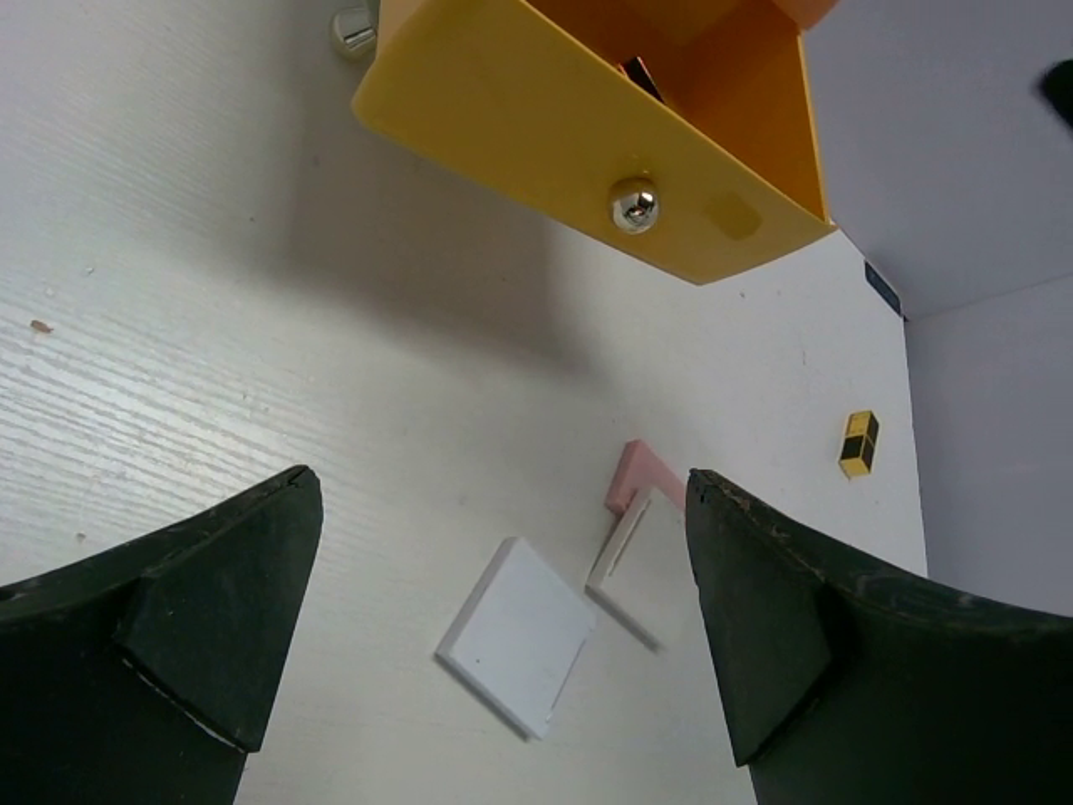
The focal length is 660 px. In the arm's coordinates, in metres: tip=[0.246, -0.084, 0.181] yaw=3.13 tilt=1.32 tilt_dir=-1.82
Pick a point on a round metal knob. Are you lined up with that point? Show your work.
Round metal knob: pixel (632, 205)
Going straight down, the gripper lands at: (230, 550)
Error right in the picture ≈ 0.091 m
Error up in the picture ≈ 0.135 m
Picture right, in the arm's axes = (cos(yaw), sin(yaw)) = (cos(3.13), sin(3.13)) = (-1.000, 0.012)
Picture up, in the arm's axes = (-sin(yaw), cos(yaw)) = (-0.012, -1.000)
Move = error right × picture right + error up × picture up = 0.091 × (-1.000, 0.012) + 0.135 × (-0.012, -1.000) = (-0.093, -0.134) m
Goal = tip + move = (0.246, -0.084) + (-0.093, -0.134) = (0.153, -0.218) m
Distance to move = √((-0.093)² + (-0.134)²) = 0.163 m
Lined up (within 0.02 m)? 0.163 ≥ 0.02, so no
